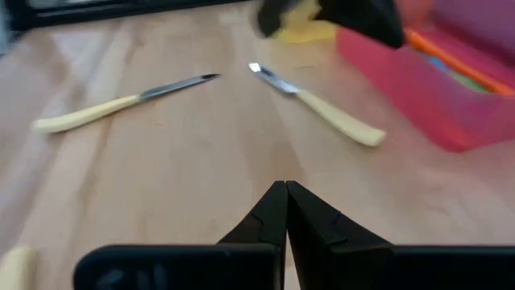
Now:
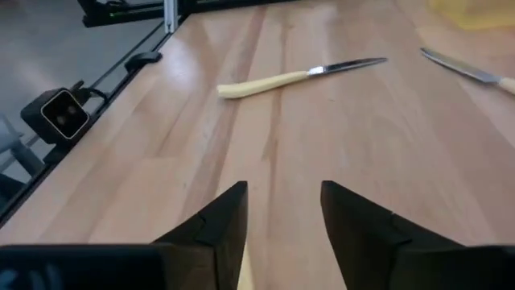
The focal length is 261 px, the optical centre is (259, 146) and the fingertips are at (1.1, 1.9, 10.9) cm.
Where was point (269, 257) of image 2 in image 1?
out of view
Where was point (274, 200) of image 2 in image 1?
[76, 245]
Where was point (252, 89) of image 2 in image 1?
[74, 121]
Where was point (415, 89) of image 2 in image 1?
[235, 104]
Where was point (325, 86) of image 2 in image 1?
[158, 108]
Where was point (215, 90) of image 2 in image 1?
[34, 126]
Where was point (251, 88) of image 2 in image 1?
[73, 120]
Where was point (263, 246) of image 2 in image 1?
out of view
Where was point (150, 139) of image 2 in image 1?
out of view
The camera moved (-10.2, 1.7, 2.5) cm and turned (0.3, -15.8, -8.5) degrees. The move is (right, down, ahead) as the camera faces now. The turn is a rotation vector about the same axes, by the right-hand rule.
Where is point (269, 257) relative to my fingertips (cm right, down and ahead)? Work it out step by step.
In image 1: out of view, so can't triangulate
Estimated depth: about 16.9 cm
Right of the camera = (x - centre x) * depth / focal length = (269 - 259) * 16.9 / 261 = 0.6 cm
Down from the camera = (y - centre y) * depth / focal length = (257 - 146) * 16.9 / 261 = 7.2 cm
From the fingertips = (right, down, depth) - fingertips = (0.6, 7.2, 16.9) - (1.1, 1.9, 10.9) = (-0.5, 5.3, 6.0) cm
Between the fingers? no
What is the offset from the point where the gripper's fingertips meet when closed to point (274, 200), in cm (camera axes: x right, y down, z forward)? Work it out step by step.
In image 1: (76, 245)
Lens distortion: small
With the camera's turn undone = (76, 245) rotated by (-0.3, 15.8, 8.5) degrees = (157, 213)
Disparity in x = 157 - 274 = -117 px
Pixels from centre = 157 - 259 = -102 px
Depth = (focal length * move right - pixels from centre * move ahead) / disparity = (261 * (-10.2) - (-102) * 2.5) / (-117) = (-2662.2 - (-255)) / (-117) = -2407.2 / (-117) = 20.6 cm
Right of the camera = (x - centre x) * depth / focal length = (274 - 259) * 20.6 / 261 = 1.2 cm
Down from the camera = (y - centre y) * depth / focal length = (200 - 146) * 20.6 / 261 = 4.3 cm
From the fingertips = (right, down, depth) - fingertips = (1.2, 4.3, 20.6) - (1.1, 1.9, 10.9) = (0.1, 2.4, 9.7) cm
Between the fingers? no
